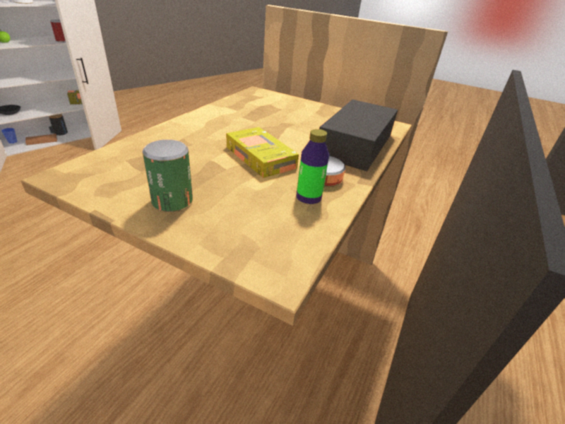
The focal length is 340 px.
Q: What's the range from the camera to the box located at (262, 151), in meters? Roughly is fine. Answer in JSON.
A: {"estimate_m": 0.75}
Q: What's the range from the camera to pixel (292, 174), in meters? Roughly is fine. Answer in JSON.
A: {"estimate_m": 0.75}
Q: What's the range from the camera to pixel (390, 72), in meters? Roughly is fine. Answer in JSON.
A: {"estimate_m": 1.11}
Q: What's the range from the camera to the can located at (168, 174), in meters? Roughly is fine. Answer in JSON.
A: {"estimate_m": 0.56}
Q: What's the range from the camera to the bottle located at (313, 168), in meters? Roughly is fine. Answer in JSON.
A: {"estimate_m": 0.62}
